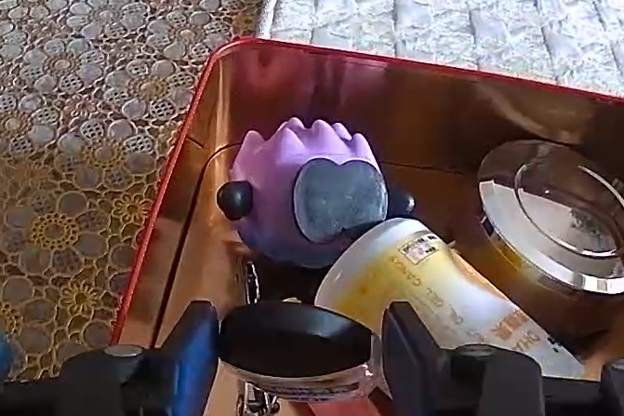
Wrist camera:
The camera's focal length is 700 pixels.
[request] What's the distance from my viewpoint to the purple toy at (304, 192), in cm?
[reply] 20.7 centimeters
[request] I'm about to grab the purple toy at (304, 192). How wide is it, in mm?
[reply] 51 millimeters
